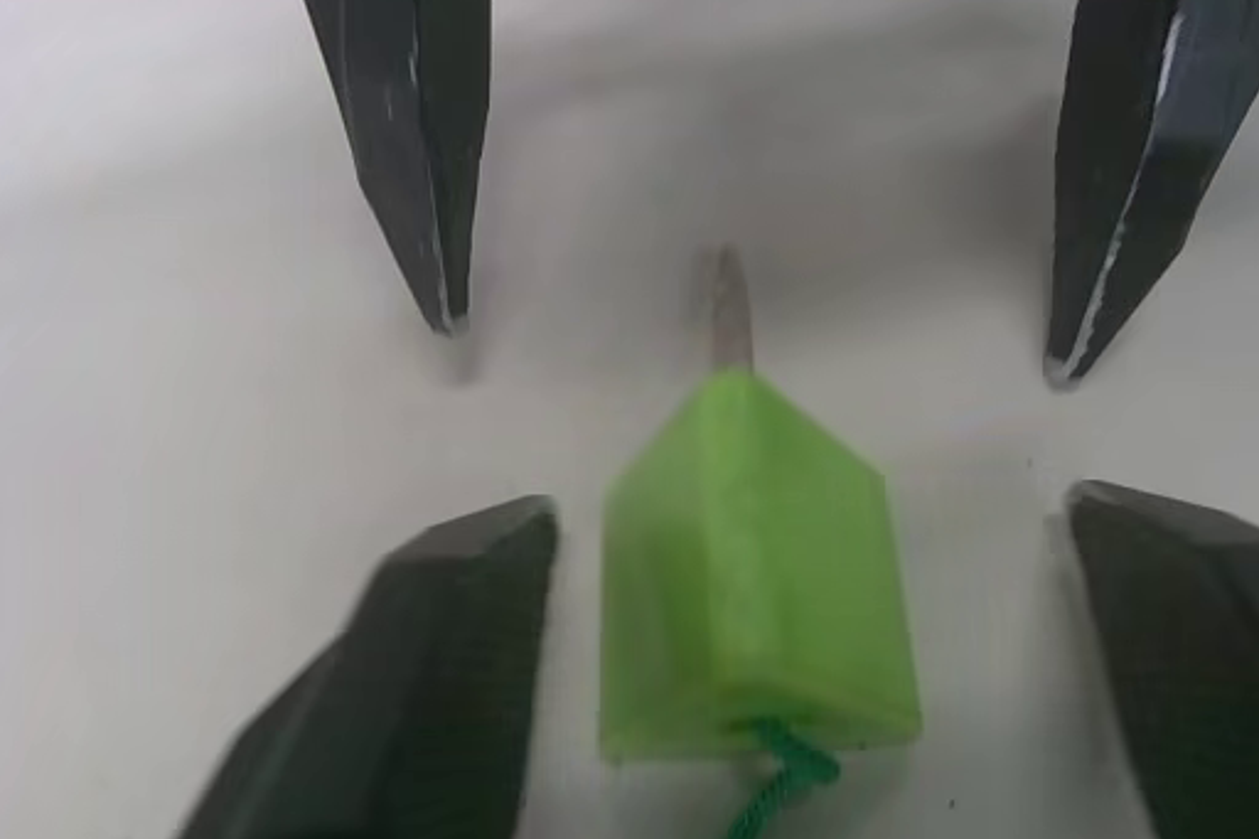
* **the light green block near (x=753, y=589) span across (metres):** 0.029
